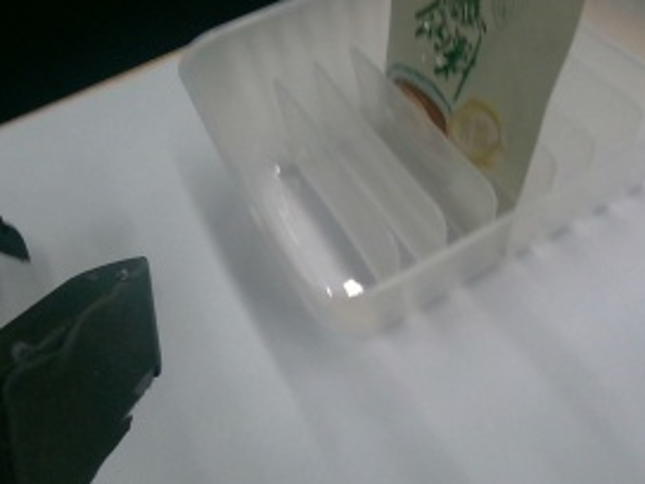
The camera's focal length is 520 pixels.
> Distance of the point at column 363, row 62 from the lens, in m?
I'd say 0.275 m.
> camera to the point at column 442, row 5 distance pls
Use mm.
Looks like 211 mm.
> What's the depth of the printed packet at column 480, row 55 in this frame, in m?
Maybe 0.199 m.
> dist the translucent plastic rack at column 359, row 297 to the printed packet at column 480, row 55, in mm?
Somewhere around 107 mm.
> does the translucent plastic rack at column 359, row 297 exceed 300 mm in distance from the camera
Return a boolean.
False
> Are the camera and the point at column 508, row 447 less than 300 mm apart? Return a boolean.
True
